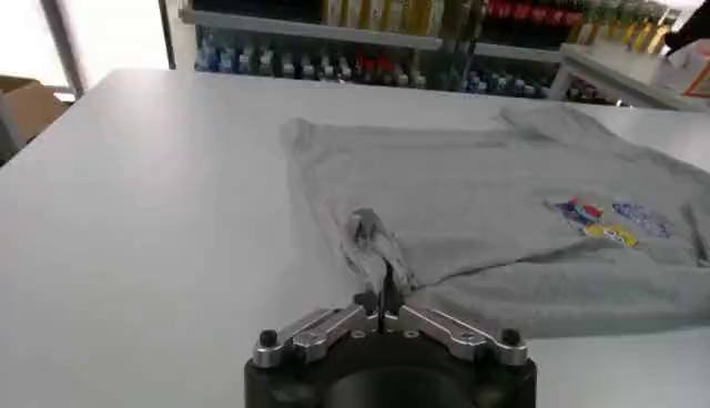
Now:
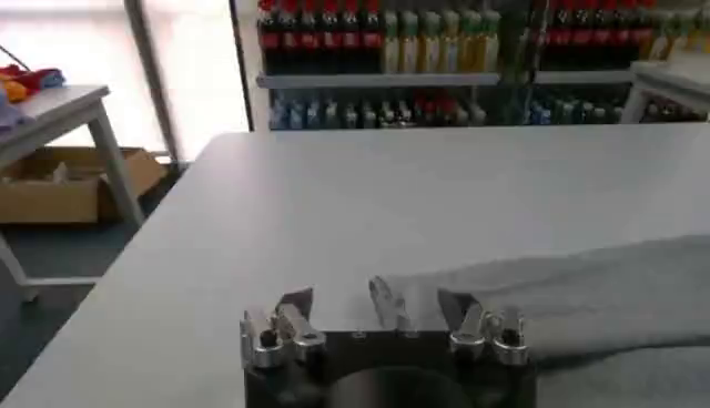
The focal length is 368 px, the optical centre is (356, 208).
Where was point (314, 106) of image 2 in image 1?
[247, 52]
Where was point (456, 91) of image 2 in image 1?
[398, 53]
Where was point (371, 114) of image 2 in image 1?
[309, 68]
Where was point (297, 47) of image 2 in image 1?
out of view
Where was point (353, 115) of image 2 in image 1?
[290, 67]
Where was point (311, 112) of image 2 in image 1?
[243, 58]
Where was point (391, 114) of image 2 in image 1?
[330, 70]
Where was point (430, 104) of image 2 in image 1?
[371, 64]
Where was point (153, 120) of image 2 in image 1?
[51, 47]
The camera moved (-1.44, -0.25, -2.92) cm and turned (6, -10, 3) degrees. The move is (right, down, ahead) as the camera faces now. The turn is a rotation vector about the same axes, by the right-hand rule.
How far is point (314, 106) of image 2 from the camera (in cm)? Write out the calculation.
In image 1: (247, 52)
Lens distortion: small
With the camera's turn undone = (247, 52) rotated by (-6, 10, -3) degrees = (310, 104)
Disparity in x = 310 - 314 = -4 px, too small to triangulate
Depth ≈ 143.2 cm
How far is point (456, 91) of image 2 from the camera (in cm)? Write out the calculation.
In image 1: (398, 53)
Lens distortion: small
With the camera's turn undone = (398, 53) rotated by (-6, 10, -3) degrees = (455, 89)
Disparity in y = 89 - 91 = -2 px, too small to triangulate
Depth ≈ 155.0 cm
